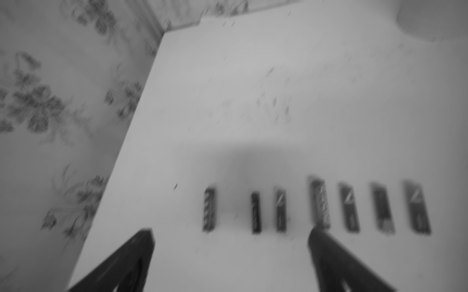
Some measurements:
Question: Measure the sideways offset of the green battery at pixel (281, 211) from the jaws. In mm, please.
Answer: right by 56

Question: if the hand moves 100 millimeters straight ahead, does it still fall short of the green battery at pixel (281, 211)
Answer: no

